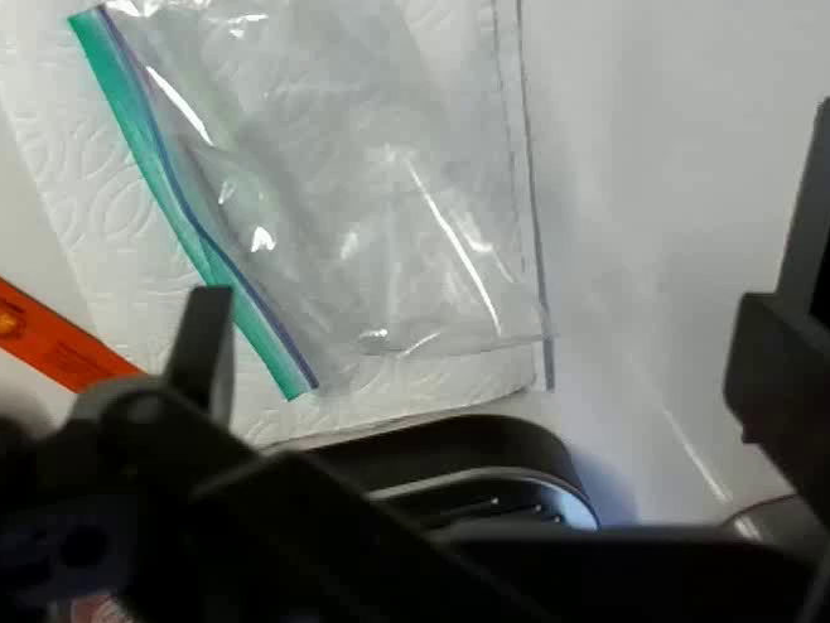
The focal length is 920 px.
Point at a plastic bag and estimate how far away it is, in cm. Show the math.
Location: (290, 129)
Opposite edges: (177, 239), (446, 110)
Span in pixels = √((446 - 177)² + (239 - 110)²) = 298 px
Physical span ≈ 11.2 cm
Depth = focal length · physical span / span in pixels = 920 · 11.2 / 298 = 34.6 cm
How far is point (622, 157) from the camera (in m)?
0.369
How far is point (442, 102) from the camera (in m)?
0.346
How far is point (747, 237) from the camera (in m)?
0.396
